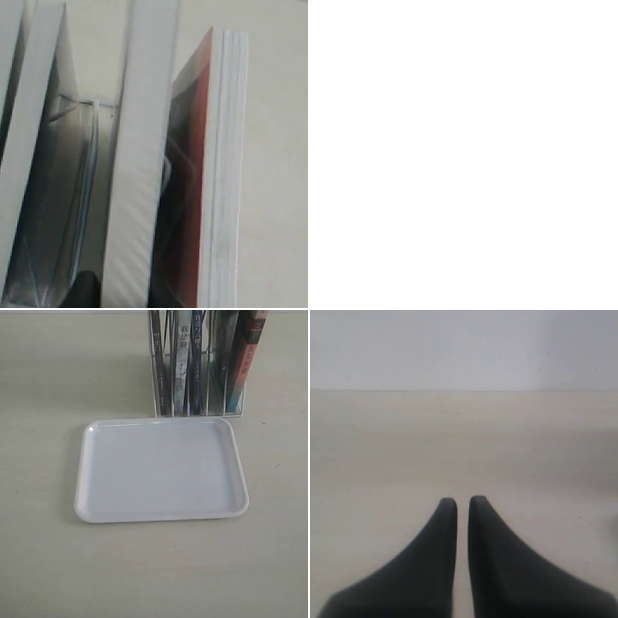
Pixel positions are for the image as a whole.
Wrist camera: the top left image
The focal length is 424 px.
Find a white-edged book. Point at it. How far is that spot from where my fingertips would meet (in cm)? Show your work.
Where the fingertips would meet: pixel (119, 301), depth: about 12.0 cm
White-edged book: pixel (139, 155), depth: about 10.3 cm
Ahead = object depth - fingertip depth = 10.3 - 12.0 = -1.7 cm
Right of the fingertips: about 0.5 cm
Down from the fingertips: about -4.0 cm
Distance = sqrt(ahead^2 + right^2 + down^2) = sqrt((-1.7)^2 + 0.5^2 + (-4.0)^2) = 4.4 cm
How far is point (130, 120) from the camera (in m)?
0.104
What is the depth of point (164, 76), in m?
0.106
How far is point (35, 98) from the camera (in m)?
0.172
